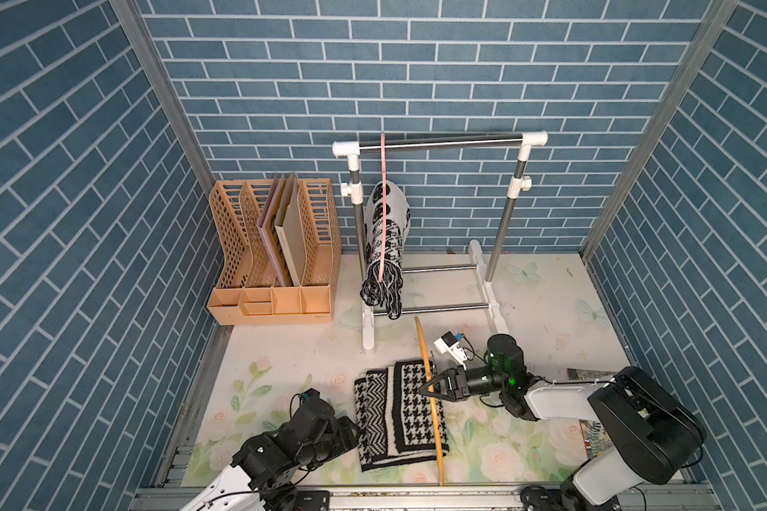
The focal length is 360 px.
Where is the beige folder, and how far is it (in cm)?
(290, 233), 89.6 cm
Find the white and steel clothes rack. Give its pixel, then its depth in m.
(493, 305), 1.052 m
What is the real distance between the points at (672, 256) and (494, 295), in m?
0.446
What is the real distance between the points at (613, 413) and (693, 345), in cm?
52.0
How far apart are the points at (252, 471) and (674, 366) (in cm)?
95.4
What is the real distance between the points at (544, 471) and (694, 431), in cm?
41.1
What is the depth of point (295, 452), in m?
0.609
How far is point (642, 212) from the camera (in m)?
1.000
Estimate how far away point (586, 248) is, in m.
1.242
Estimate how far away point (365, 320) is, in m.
1.017
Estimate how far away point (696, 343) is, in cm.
81.7
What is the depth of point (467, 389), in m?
0.722
